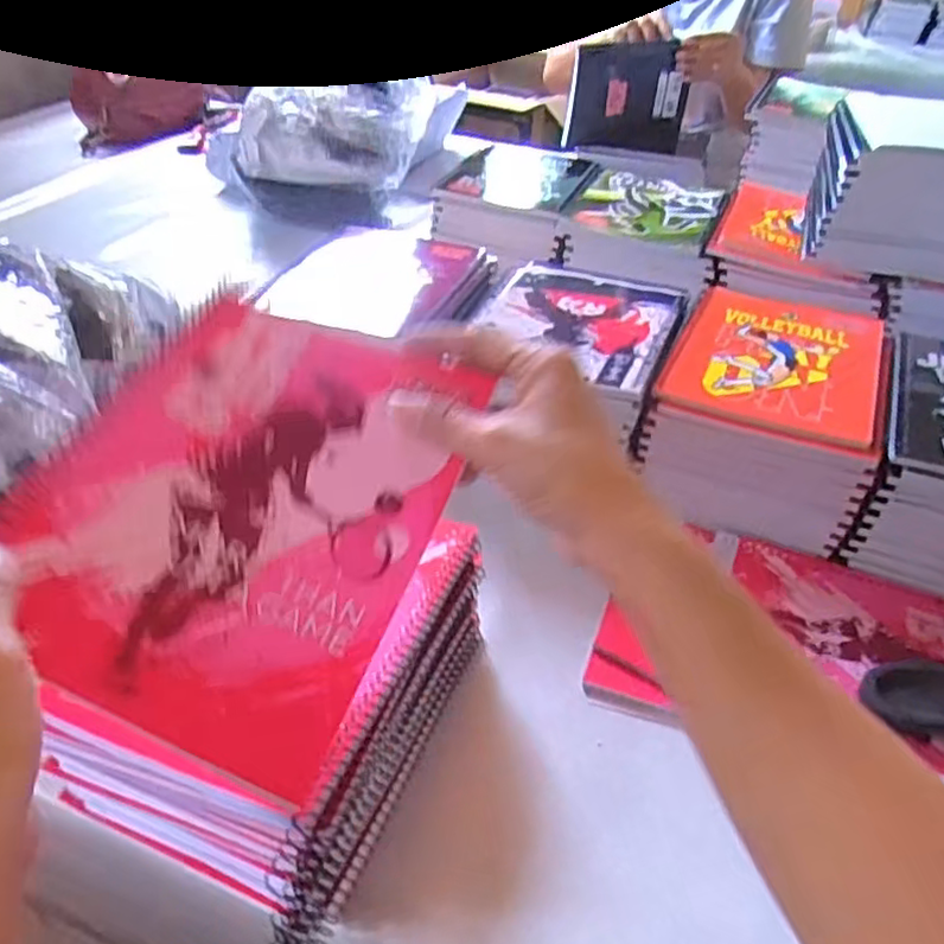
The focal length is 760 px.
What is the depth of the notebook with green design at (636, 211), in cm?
85.3
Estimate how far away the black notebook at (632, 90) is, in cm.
113.9
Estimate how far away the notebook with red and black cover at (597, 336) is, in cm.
62.7
